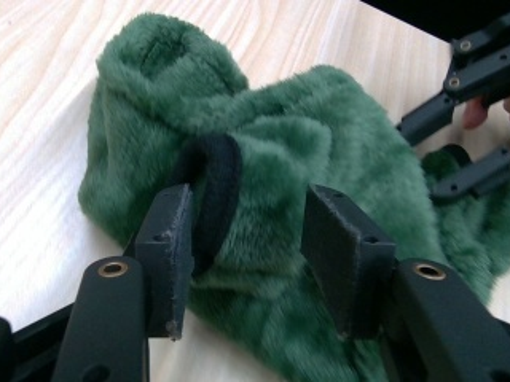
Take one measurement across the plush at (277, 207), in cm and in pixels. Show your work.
Actual size ~ 12.8 cm
Edge pixels: (208, 322), (354, 81)
Size in pixels = sqrt((354 - 208)**2 + (322 - 81)**2) = 282 px
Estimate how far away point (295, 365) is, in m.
0.136
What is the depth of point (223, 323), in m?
0.145
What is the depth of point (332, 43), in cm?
27.4
